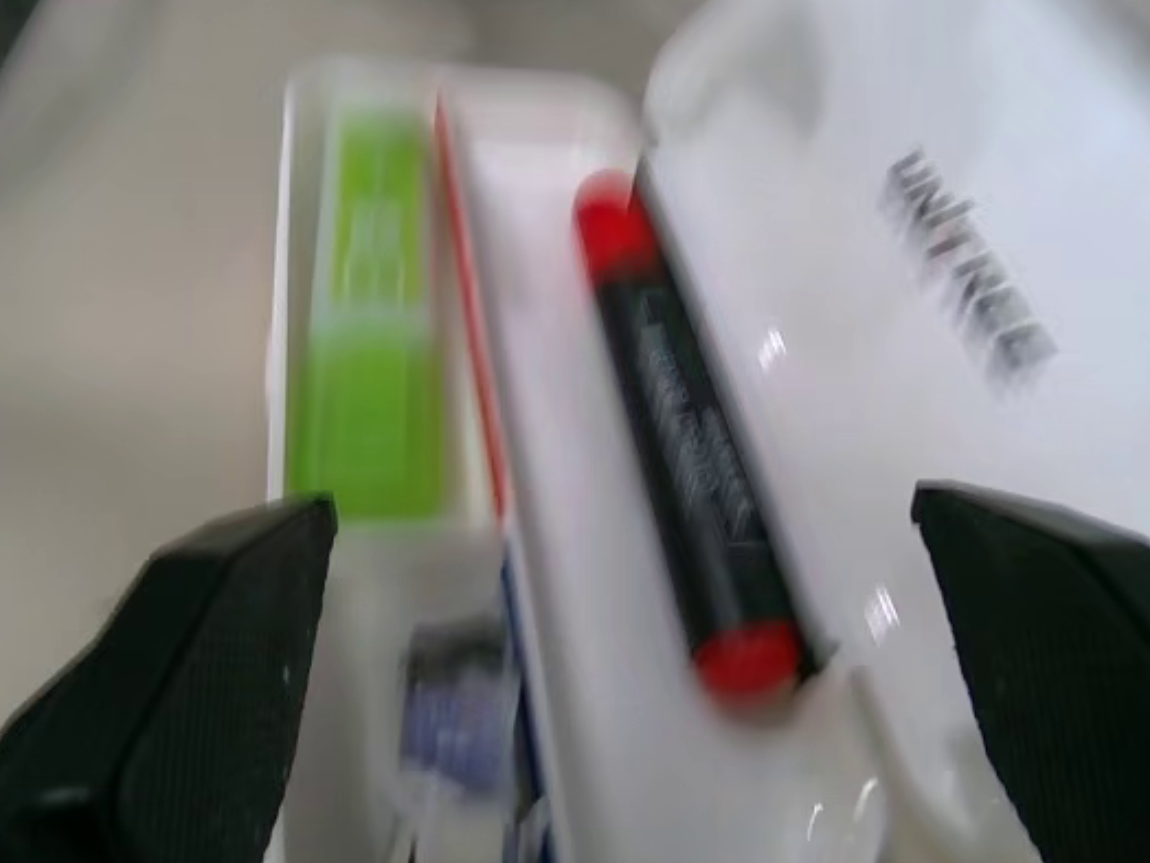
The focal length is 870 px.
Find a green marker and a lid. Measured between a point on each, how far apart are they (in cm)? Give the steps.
Green marker: at (367, 422), depth ≈ 15.9 cm
Lid: at (973, 236), depth ≈ 15.2 cm
Difference across the image ≈ 11.3 cm
Depth difference = 15.9 - 15.2 = 0.7 cm
Distance = √(difference across the image² + depth difference²) = √(11.3² + 0.7²) = 11.3 cm
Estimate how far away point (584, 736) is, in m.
0.15
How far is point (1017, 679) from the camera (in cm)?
8.2
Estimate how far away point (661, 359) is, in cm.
17.7
